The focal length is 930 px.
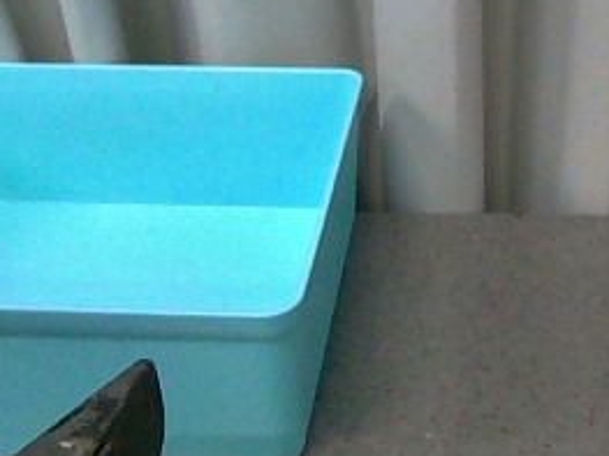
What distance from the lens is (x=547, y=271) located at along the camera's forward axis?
0.548 meters

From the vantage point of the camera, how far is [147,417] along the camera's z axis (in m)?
0.099

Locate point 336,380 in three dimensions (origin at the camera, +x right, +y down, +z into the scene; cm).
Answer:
(1.8, 7.9, 48.7)

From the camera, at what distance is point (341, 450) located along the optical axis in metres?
0.447

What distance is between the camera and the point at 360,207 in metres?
0.635

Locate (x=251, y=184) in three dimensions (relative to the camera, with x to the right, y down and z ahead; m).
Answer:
(-0.033, -0.029, 0.619)

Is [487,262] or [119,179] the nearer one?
[487,262]

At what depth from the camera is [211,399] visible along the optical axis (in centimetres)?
41.4

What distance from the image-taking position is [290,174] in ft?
2.004

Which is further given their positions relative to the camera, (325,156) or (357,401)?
(325,156)

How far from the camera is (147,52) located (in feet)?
2.044

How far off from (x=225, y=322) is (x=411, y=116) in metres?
0.252

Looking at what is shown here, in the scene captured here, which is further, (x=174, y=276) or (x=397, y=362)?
(x=174, y=276)

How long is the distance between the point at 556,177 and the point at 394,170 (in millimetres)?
111

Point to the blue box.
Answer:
[8, 376]

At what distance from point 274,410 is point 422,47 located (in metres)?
0.249

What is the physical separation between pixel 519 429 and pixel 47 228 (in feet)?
1.113

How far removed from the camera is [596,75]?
552mm
